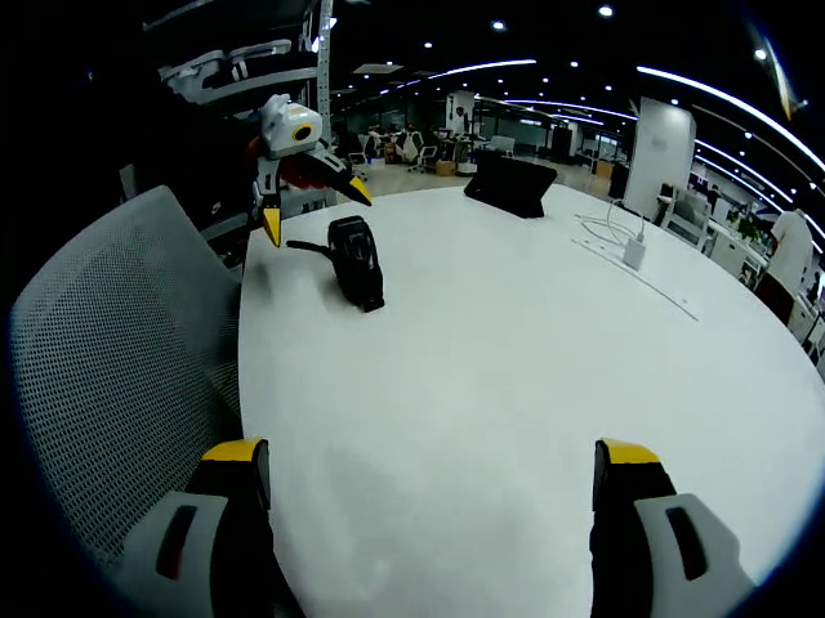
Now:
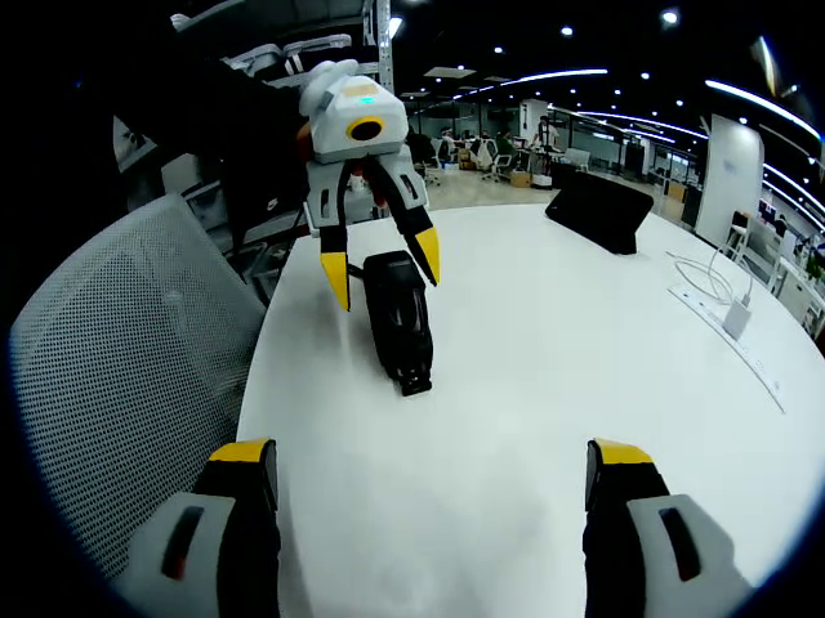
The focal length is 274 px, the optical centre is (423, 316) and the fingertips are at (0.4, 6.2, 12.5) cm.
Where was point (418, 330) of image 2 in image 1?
[371, 267]
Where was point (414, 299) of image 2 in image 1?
[368, 246]
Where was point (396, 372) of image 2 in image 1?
[359, 301]
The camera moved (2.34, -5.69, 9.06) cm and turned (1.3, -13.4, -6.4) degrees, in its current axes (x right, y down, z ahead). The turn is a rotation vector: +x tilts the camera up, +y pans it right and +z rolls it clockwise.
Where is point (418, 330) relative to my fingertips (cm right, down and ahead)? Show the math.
Same point in image 1: (371, 267)
Lens distortion: small
With the camera's turn undone = (371, 267) rotated by (-1.3, 13.4, 6.4) degrees = (441, 272)
Shift in y = 272 - 330 = -58 px
Pixels from centre = 272 - 316 = -44 px
Depth = (focal length * move down - pixels from centre * move ahead) / shift = (274 * (-5.69) - (-44) * 9.06) / (-58) = (-1559.06 - (-398.64)) / (-58) = -1160.42 / (-58) = 20.0 cm
Right of the camera = (x - centre x) * depth / focal length = (418 - 423) * 20.0 / 274 = -0.4 cm
Down from the camera = (y - centre y) * depth / focal length = (330 - 316) * 20.0 / 274 = 1.0 cm
From the fingertips = (right, down, depth) - fingertips = (-0.4, 1.0, 20.0) - (0.4, 6.2, 12.5) = (-0.8, -5.2, 7.5) cm
Is that point where the fingertips would close? no
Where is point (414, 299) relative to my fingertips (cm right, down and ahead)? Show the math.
Same point in image 1: (368, 246)
Lens distortion: too large to triangulate
Estimated depth ≈ 19.7 cm
Right of the camera = (x - centre x) * depth / focal length = (414 - 423) * 19.7 / 274 = -0.6 cm
Down from the camera = (y - centre y) * depth / focal length = (299 - 316) * 19.7 / 274 = -1.2 cm
From the fingertips = (right, down, depth) - fingertips = (-0.6, -1.2, 19.7) - (0.4, 6.2, 12.5) = (-1.0, -7.4, 7.2) cm
Is that point where the fingertips would close? no
